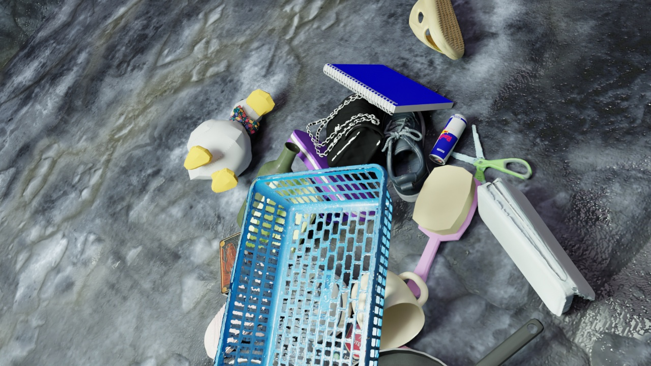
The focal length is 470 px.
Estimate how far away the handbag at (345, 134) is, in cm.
88.5
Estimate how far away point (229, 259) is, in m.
0.940
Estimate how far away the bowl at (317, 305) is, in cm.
78.2
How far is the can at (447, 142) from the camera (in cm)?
84.9
